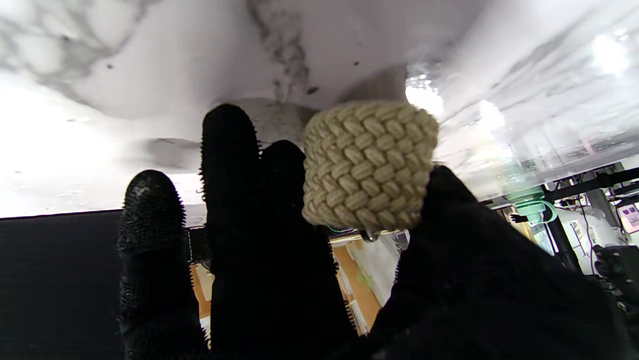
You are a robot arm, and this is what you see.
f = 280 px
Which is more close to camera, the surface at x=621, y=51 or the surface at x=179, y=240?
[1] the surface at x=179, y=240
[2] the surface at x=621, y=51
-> 1
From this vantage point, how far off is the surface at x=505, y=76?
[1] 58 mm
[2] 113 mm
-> 2
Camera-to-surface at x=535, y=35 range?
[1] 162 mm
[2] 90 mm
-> 2
